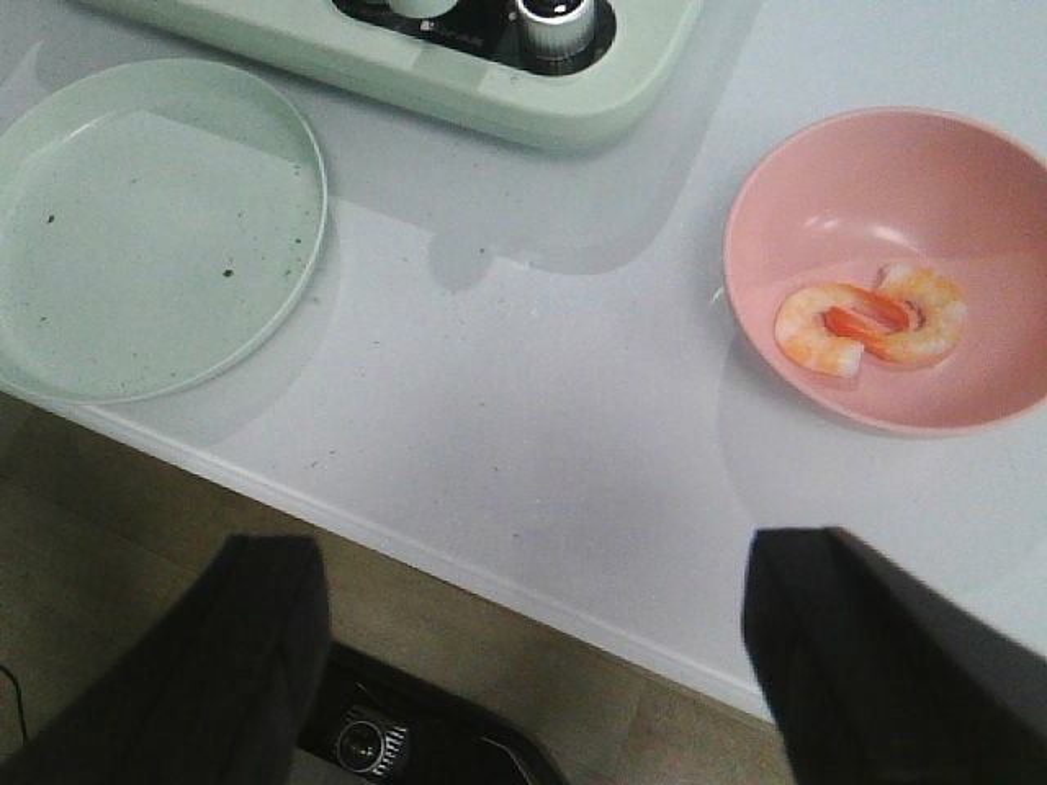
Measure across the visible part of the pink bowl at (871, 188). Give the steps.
True size ≈ 12.8 cm
Edge pixels: (885, 108), (885, 427)
Size in pixels = 427 - 108 = 319 px
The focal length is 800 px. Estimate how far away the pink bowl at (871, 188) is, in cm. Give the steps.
Depth = focal length · true size / size in pixels = 800 · 12.8 / 319 = 32.1 cm
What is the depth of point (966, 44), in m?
0.404
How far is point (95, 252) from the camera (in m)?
0.398
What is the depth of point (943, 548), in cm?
32.3
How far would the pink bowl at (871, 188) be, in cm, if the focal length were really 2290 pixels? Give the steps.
Depth = focal length · true size / size in pixels = 2290 · 12.8 / 319 = 91.9 cm
